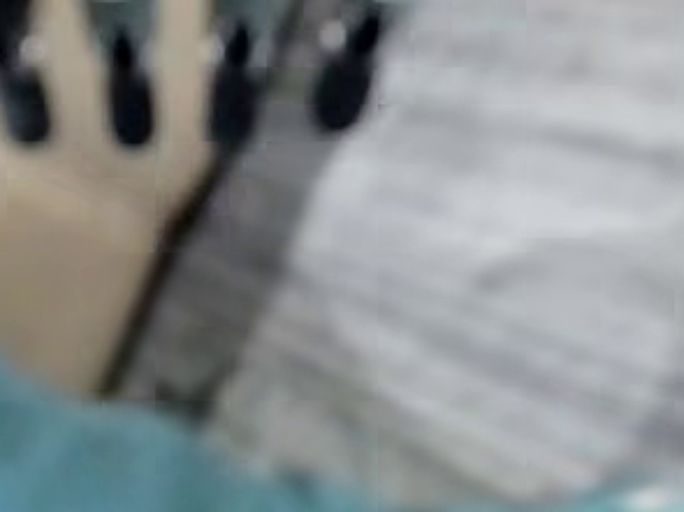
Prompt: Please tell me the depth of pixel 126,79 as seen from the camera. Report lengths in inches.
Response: Around 5 inches.

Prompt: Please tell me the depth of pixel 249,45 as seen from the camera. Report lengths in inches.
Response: Around 5 inches.

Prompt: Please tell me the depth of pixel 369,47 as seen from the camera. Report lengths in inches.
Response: Around 5 inches.

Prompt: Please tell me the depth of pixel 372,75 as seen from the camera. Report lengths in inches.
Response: Around 5 inches.

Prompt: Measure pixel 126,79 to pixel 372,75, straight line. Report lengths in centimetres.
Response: I get 5 centimetres.

